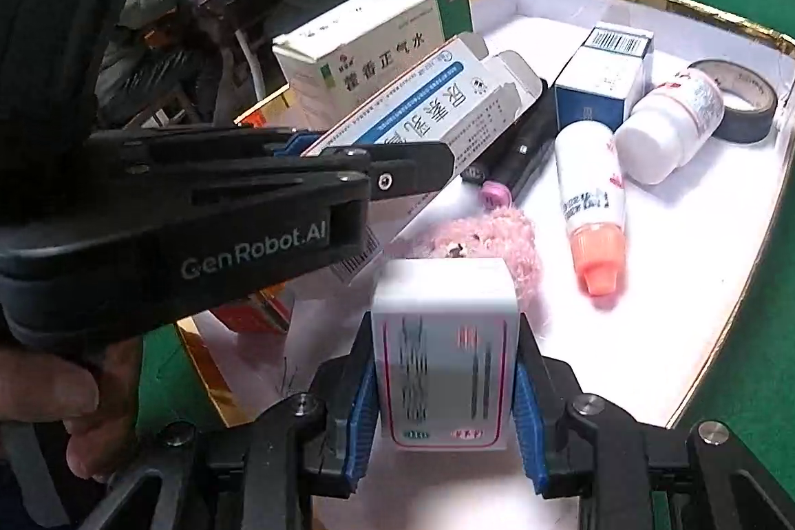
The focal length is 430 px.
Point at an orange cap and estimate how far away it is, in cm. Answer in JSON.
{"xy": [597, 246], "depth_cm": 14.4}
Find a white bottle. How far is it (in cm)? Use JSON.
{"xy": [670, 124], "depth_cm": 15.6}
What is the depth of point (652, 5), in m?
0.235
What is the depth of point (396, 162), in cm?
12.1
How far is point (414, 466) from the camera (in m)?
0.119
